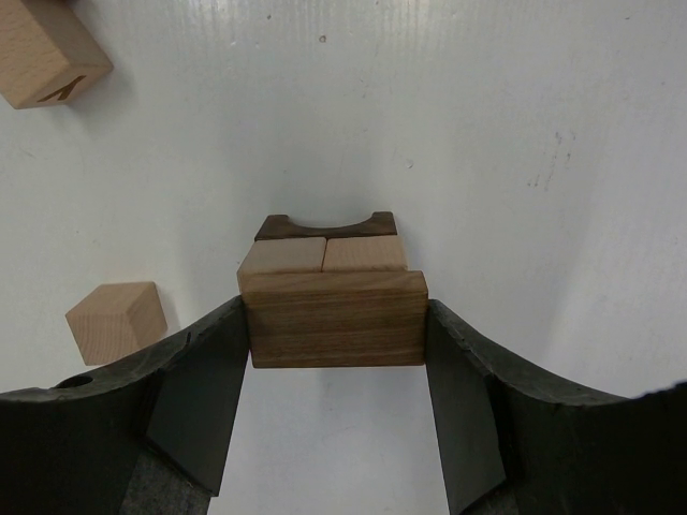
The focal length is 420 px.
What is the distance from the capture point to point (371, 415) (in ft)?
0.823

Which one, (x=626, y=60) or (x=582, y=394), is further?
(x=626, y=60)

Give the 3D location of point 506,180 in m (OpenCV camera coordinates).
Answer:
(0.070, -0.034, 0.193)

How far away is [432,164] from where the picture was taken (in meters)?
0.190

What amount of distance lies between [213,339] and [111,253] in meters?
0.135

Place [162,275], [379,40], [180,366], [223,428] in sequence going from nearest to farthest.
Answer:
[180,366] < [223,428] < [379,40] < [162,275]

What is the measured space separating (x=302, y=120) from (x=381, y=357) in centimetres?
10.6

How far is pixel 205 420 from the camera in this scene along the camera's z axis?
0.337 ft

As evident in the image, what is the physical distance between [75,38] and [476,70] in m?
0.158

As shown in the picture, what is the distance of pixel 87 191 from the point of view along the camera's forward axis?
198 millimetres

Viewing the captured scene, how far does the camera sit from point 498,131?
184 millimetres

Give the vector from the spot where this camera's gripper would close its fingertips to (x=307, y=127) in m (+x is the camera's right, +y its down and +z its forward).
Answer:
(-0.014, -0.075, 0.035)

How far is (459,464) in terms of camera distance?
0.097 meters

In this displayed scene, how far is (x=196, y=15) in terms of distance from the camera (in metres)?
0.167

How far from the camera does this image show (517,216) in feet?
0.654

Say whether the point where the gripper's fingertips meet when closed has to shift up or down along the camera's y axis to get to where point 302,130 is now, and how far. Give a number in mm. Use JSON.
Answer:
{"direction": "up", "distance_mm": 73}

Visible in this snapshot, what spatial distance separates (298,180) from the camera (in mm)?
194

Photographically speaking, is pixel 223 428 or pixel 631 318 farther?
pixel 631 318

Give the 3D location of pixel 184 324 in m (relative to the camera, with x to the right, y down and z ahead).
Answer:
(-0.091, 0.037, 0.227)

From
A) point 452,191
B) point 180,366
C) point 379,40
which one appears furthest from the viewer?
point 452,191

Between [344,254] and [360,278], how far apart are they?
19mm

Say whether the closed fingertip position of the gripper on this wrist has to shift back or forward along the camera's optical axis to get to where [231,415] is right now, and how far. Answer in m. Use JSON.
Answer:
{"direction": "back", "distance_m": 0.025}

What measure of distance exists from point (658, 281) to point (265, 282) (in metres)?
0.198

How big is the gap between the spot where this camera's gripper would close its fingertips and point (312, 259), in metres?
0.020

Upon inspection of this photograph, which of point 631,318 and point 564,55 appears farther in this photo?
point 631,318

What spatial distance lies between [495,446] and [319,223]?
0.144 metres

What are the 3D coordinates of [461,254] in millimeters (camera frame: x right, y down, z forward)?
(54, 0, 208)
